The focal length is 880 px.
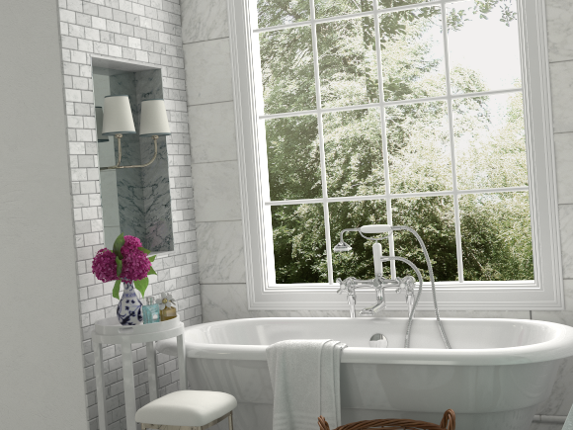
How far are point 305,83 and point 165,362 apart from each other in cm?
609

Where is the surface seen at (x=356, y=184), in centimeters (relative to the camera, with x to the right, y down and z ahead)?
(82, -36, 1040)

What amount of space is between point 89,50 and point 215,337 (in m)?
1.71

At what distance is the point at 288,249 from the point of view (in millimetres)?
10797

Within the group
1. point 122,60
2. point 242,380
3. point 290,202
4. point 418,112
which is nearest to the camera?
point 242,380

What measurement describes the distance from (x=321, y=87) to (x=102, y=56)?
608 centimetres

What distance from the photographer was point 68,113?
434 cm

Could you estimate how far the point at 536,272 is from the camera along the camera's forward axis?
4.64 metres

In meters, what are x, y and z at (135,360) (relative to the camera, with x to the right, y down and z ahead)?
(-0.83, 0.80, 4.79)

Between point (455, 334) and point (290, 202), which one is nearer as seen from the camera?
point (455, 334)

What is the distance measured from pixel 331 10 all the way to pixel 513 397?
288 inches

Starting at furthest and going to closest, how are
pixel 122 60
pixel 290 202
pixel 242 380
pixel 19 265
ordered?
pixel 290 202, pixel 122 60, pixel 19 265, pixel 242 380

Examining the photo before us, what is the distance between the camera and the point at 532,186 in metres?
4.63

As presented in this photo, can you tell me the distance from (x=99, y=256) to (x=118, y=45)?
127 centimetres

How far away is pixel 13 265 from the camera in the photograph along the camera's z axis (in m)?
4.53

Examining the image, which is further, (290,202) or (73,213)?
(290,202)

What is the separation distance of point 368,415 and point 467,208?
243 inches

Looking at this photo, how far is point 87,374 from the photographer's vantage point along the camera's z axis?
4.39 m

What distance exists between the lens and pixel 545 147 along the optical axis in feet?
15.0

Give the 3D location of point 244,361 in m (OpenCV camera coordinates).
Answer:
(-0.20, 0.70, 4.18)

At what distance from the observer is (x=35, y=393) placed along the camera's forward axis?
452cm

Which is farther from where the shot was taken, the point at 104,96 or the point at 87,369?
the point at 104,96

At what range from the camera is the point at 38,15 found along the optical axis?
4.36m
